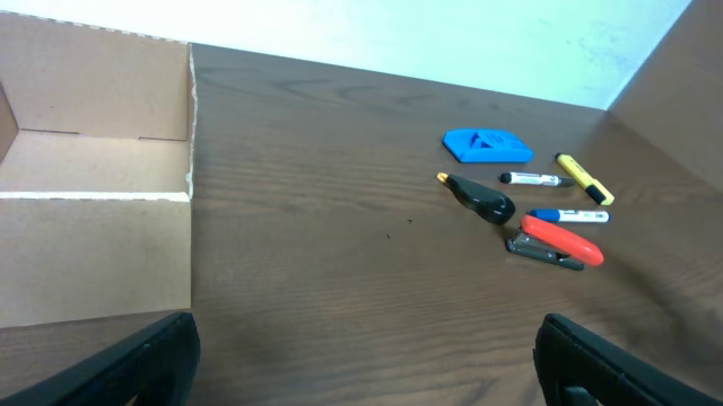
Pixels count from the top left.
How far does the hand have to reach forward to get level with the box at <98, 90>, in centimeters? 24.0 centimeters ahead.
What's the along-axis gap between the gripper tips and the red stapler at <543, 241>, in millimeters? Looks like 252 millimeters.
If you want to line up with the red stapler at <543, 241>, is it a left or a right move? Should be right.
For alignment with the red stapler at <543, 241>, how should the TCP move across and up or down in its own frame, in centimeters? Move the gripper 18.7 centimeters right and 13.0 centimeters down.
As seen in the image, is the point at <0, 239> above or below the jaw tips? The point at <0, 239> appears above the jaw tips in the image.
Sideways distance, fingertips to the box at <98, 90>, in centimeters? It comes to 21.9 centimeters left.
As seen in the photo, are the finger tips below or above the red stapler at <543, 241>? The finger tips appear below the red stapler at <543, 241> in the photo.
